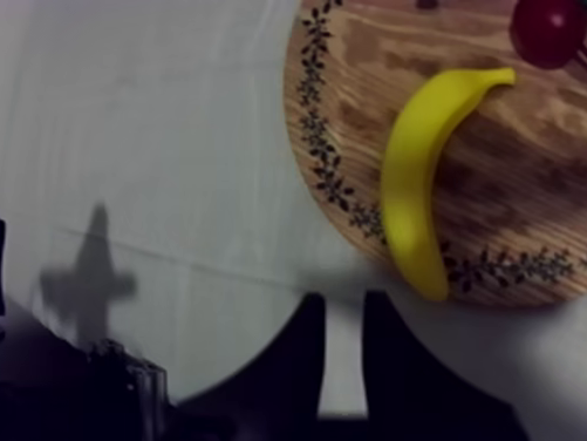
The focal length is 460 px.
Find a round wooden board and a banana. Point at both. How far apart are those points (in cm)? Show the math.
Round wooden board: pixel (562, 153), depth ~ 25.8 cm
Banana: pixel (423, 176), depth ~ 26.0 cm
Difference in the image plane ~ 8.9 cm
Depth difference = 26.0 - 25.8 = 0.2 cm
Straight-line distance = sqrt(difference in the image plane**2 + depth difference**2) = sqrt(8.9**2 + 0.2**2) = 8.9 cm
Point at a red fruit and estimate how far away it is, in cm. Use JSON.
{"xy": [550, 31], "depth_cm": 22.6}
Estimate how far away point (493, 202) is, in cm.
27.3
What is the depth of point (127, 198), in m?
0.40
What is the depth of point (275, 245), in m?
0.34
